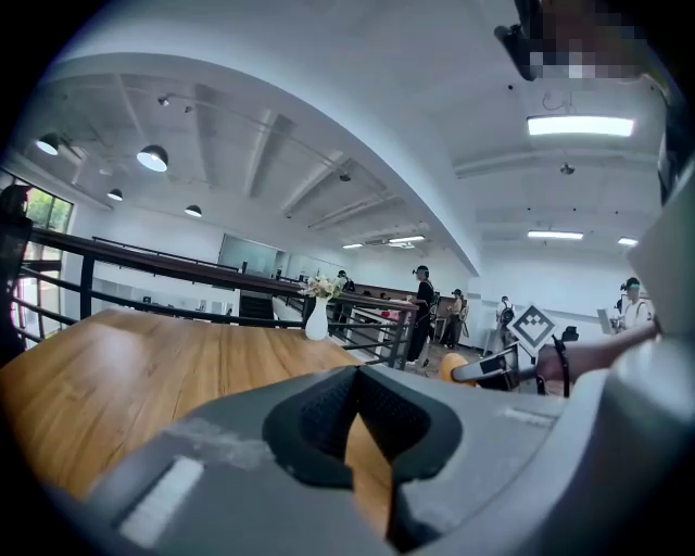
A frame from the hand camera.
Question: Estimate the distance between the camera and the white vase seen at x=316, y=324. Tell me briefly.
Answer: Approximately 73 cm.

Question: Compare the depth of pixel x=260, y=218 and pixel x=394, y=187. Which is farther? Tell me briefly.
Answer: Pixel x=260, y=218 is farther.

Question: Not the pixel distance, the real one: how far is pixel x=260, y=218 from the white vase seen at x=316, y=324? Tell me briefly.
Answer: The distance is about 610 cm.

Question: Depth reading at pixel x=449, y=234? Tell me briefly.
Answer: The camera is 220 cm from pixel x=449, y=234.

